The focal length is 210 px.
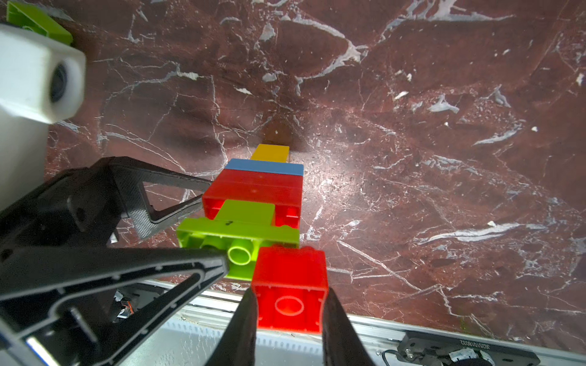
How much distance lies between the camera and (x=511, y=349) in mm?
330

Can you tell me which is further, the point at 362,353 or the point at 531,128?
the point at 531,128

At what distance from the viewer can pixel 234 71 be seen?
0.189 metres

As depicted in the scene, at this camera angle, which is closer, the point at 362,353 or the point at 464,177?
the point at 362,353

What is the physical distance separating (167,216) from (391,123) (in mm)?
219

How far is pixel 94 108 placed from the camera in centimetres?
22.0

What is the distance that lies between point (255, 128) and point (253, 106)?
21 mm

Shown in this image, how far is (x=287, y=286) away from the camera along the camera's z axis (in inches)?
3.37

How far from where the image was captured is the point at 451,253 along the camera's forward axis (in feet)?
0.846

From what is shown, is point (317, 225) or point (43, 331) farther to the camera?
point (317, 225)

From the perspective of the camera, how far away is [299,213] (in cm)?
13.1

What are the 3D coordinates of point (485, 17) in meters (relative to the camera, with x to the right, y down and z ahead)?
(0.148, -0.114, 0.155)

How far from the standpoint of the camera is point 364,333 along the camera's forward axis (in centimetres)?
35.1

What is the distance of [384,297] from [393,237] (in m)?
0.109

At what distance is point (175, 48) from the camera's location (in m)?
0.186

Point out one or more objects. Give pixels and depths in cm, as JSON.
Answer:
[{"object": "small red brick", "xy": [290, 273], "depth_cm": 9.0}]

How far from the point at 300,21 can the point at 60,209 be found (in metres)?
0.197

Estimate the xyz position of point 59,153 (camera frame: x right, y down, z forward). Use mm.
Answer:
(-280, -30, 250)
